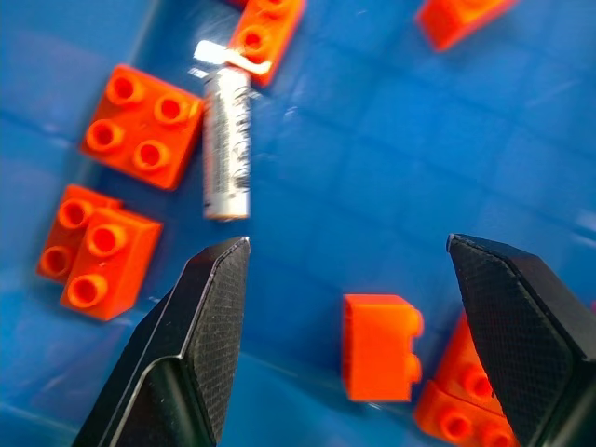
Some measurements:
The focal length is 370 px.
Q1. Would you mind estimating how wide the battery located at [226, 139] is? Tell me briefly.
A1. Looks like 0.6 inches.

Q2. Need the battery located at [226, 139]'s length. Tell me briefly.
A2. Estimated 1.8 inches.

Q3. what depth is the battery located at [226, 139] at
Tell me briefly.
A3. 4.2 inches.

